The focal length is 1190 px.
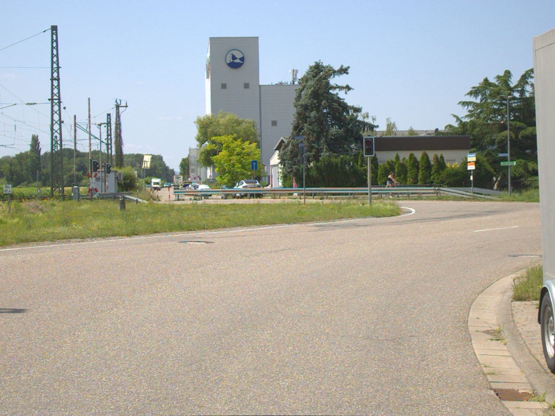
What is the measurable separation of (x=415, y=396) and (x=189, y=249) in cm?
1457

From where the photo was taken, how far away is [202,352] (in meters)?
10.1

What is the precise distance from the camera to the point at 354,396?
8.32m

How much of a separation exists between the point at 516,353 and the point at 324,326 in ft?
7.44

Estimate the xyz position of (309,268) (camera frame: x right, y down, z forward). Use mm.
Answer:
(507, 944, 18549)

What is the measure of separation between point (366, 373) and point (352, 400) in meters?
0.98

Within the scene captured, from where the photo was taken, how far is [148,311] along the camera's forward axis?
1298cm

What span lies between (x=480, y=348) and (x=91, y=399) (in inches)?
153

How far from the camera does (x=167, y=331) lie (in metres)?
11.4

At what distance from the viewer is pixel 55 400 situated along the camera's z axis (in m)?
8.03

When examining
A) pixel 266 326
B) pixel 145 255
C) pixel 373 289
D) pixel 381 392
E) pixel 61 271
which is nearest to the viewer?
pixel 381 392

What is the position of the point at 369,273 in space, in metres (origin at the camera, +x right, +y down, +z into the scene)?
(1.38, 0.97, 17.77)

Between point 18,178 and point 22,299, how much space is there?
42.6 meters

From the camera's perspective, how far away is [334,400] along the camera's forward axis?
8.18m

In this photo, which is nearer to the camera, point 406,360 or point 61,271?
point 406,360

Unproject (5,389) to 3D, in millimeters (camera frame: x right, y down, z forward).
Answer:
(-1945, 1292, 8482)

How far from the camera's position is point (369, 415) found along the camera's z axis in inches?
305

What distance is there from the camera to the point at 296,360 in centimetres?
974

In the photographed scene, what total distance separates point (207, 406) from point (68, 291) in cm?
747

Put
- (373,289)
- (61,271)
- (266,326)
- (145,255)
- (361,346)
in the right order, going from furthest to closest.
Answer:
1. (145,255)
2. (61,271)
3. (373,289)
4. (266,326)
5. (361,346)

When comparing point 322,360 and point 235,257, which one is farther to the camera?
point 235,257

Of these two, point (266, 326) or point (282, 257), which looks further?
point (282, 257)

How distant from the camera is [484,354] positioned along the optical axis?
10116 millimetres
